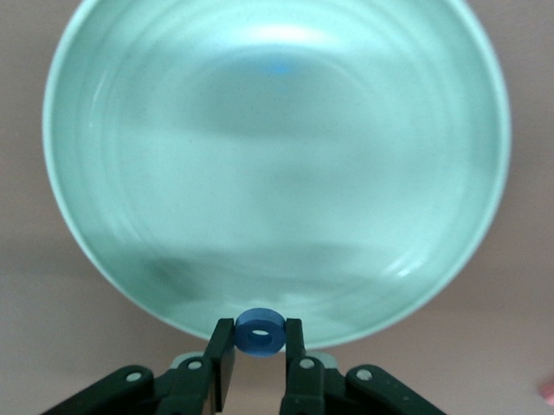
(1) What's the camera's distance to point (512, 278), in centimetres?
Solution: 20.2 cm
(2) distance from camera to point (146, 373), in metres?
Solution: 0.110 m
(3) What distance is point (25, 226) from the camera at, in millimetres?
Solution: 190 mm
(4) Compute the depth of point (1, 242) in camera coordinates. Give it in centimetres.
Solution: 19.5 cm
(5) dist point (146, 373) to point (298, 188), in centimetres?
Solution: 10.5 cm
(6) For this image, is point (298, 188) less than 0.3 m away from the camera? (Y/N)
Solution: Y
